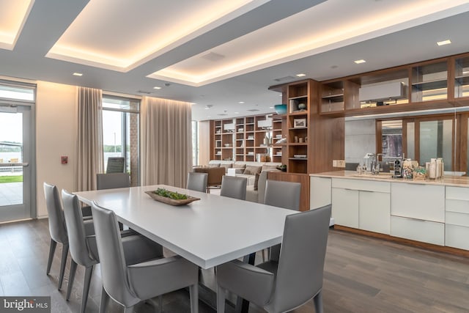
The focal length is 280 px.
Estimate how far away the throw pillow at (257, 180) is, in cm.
607.0
